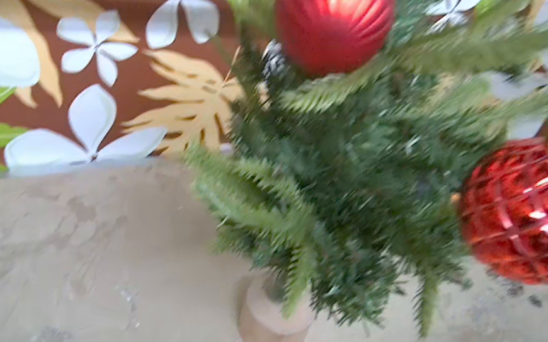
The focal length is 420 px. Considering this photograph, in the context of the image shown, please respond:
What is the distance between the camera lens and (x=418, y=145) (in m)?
0.27

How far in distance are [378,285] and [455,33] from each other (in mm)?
152

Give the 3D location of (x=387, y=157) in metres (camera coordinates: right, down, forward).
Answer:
(0.074, -0.007, 0.282)

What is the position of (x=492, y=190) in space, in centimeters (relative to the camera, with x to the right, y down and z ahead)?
(8.5, 0.8, 16.8)

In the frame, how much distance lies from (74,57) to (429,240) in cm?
49.8

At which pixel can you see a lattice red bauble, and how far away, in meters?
[538, 212], 0.160 meters

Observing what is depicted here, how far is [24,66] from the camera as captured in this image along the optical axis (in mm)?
533

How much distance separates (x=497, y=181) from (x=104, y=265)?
0.44 meters

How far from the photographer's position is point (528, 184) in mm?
162

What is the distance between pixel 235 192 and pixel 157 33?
1.324 ft

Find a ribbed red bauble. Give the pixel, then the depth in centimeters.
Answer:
(334, 7), 18.6 centimeters

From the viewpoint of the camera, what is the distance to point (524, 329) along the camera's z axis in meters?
0.56

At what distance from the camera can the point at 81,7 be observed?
525mm

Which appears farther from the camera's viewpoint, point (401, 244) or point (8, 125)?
point (8, 125)

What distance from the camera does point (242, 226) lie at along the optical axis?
10.67 inches

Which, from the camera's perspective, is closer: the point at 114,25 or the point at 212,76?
the point at 114,25

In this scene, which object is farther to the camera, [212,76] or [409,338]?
[212,76]

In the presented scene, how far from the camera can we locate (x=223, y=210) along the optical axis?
239 mm

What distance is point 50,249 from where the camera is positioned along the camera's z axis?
48.8 centimetres
